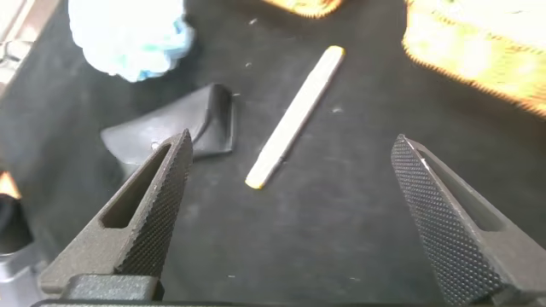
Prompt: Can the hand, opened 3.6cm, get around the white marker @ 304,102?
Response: Yes

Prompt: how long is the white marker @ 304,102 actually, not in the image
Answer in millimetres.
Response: 157mm

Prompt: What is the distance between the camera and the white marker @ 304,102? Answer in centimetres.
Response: 26.6cm

